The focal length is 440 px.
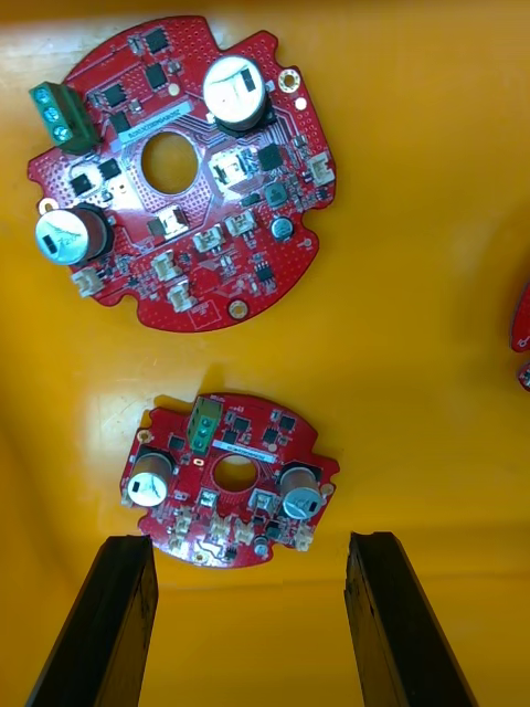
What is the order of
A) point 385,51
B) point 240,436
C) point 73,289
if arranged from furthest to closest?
point 240,436
point 73,289
point 385,51

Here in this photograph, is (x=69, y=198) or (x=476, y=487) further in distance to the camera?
(x=476, y=487)

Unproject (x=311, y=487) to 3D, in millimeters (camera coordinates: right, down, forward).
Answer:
(23, 59, 177)

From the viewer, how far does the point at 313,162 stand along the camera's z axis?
127 millimetres

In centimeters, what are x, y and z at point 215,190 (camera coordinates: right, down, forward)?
(-1.2, -4.7, 13.4)

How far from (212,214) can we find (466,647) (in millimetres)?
239

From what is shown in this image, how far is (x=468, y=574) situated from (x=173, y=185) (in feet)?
0.81

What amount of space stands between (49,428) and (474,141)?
0.20 metres

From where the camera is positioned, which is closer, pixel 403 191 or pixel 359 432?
pixel 403 191

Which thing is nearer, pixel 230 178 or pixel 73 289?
pixel 230 178

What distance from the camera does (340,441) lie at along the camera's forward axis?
0.19 m

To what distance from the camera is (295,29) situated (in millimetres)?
122

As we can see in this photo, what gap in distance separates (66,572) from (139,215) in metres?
0.20

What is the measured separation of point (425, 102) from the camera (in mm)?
130

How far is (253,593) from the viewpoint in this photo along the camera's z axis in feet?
0.78

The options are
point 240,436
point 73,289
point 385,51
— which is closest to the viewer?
point 385,51

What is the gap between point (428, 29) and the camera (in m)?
0.12

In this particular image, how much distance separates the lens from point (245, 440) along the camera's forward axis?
7.21 inches

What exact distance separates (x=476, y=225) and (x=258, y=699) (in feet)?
0.73

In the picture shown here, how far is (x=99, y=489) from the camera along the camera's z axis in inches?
8.17

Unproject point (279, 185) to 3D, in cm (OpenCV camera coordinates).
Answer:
(0.8, -4.7, 12.8)

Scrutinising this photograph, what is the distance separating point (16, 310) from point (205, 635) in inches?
7.28

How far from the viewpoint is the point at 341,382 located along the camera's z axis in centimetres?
17.6
